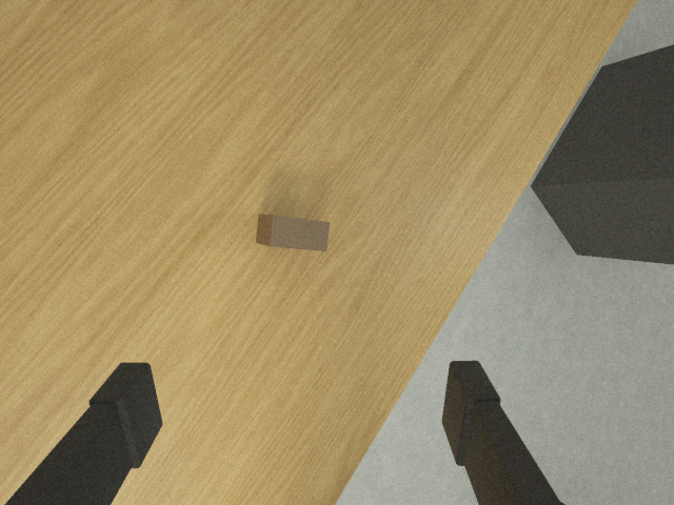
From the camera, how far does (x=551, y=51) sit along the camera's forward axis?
51.7cm

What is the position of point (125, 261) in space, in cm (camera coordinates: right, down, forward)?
(-16.9, 0.7, 29.9)

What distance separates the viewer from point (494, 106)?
476mm

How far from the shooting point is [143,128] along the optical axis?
29.6 centimetres

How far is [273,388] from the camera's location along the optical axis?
14.57 inches

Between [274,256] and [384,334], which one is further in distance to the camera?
[384,334]

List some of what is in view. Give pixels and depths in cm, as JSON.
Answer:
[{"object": "block", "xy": [292, 233], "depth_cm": 31.9}]

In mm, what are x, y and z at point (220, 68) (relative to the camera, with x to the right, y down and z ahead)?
(-99, -156, 318)

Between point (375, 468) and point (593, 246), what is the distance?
1.304 metres

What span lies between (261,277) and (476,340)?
134.7 centimetres

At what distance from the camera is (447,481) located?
149.8cm

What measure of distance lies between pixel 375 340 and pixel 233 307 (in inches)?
6.60

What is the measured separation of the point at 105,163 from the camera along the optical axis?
0.938 ft

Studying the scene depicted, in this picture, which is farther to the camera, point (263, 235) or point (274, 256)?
point (274, 256)

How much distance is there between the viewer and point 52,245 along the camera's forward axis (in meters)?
0.275

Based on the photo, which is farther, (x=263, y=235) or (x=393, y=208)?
(x=393, y=208)

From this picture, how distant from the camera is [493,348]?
155.1 cm

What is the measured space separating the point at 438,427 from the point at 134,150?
148.4 centimetres
